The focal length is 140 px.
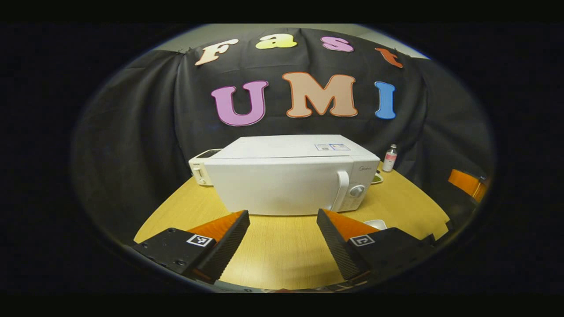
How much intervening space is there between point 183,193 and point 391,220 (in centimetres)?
80.7

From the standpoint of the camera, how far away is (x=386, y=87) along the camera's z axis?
48.0 centimetres

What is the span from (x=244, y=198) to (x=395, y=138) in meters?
0.830

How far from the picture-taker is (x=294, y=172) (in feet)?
0.929

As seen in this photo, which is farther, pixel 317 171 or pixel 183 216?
pixel 183 216

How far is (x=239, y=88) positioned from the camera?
22.50 inches

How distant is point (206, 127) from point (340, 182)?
2.321 feet

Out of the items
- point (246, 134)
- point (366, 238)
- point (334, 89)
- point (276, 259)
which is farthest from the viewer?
point (246, 134)

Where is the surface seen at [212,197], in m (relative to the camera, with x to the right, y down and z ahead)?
(-0.277, 0.170, 0.494)

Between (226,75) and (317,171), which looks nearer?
(317,171)

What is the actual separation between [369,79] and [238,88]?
659 millimetres

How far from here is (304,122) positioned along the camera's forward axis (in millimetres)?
625

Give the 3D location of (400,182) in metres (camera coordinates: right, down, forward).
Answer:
(0.565, 0.120, 0.483)

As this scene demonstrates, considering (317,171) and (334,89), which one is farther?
(334,89)

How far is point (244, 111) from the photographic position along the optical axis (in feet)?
2.049

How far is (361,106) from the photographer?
0.561m

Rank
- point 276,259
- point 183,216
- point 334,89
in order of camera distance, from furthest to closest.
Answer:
1. point 334,89
2. point 183,216
3. point 276,259

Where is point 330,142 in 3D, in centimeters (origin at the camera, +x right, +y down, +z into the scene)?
(13.8, -5.8, 37.8)

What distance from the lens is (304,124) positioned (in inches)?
24.78

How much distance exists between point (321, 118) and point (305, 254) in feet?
1.971

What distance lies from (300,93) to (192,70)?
67.4 centimetres

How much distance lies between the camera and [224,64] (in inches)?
20.68

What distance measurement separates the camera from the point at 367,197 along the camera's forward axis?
43.1 cm
